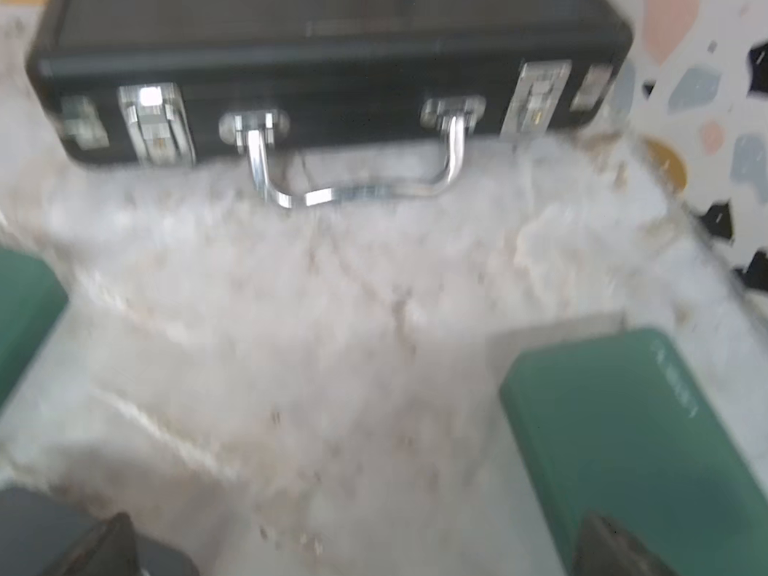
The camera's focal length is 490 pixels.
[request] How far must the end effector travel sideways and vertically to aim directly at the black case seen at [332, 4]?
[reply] Left: 0.015 metres, up: 0.087 metres.
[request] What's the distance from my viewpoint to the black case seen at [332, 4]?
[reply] ~0.247 metres.
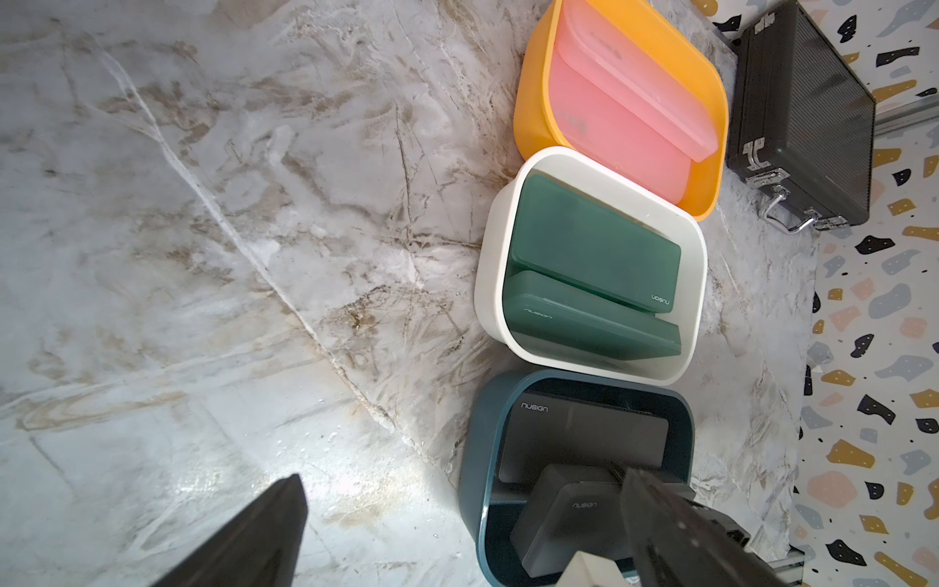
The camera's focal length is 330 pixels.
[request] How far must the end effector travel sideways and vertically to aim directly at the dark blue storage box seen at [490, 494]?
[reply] Right: 0.019 metres, down: 0.133 metres.
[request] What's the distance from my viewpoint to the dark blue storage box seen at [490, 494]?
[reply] ~0.238 metres.
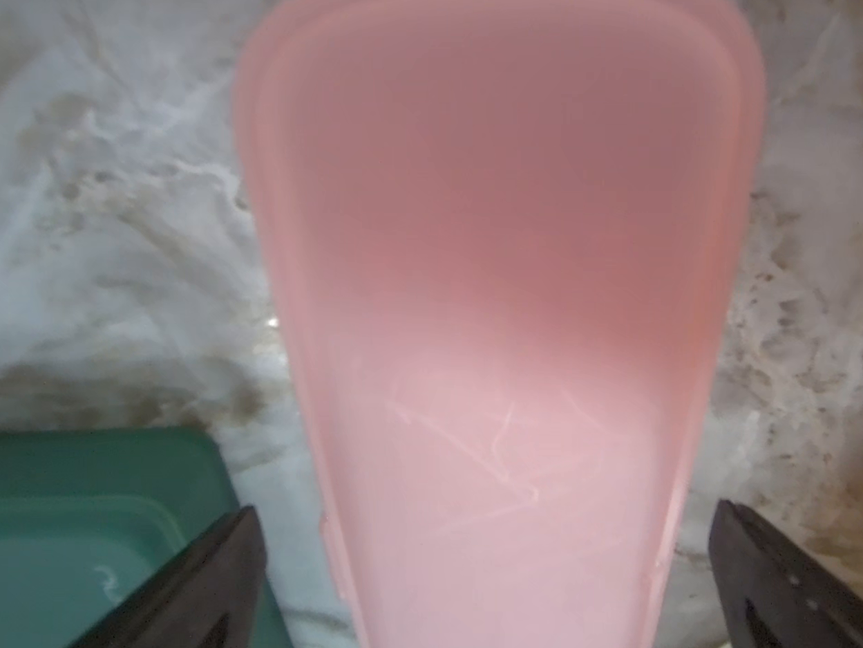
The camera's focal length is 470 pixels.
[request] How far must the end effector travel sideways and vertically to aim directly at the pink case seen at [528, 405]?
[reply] Right: 0.009 metres, up: 0.014 metres.
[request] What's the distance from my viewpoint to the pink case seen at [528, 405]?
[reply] ~0.105 metres.
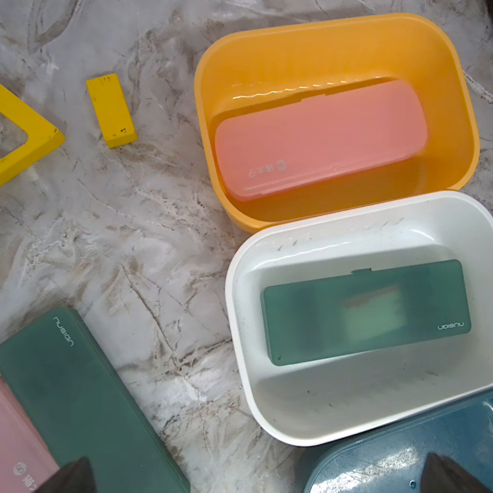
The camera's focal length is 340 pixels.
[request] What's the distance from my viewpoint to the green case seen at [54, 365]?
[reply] ~0.284 metres.
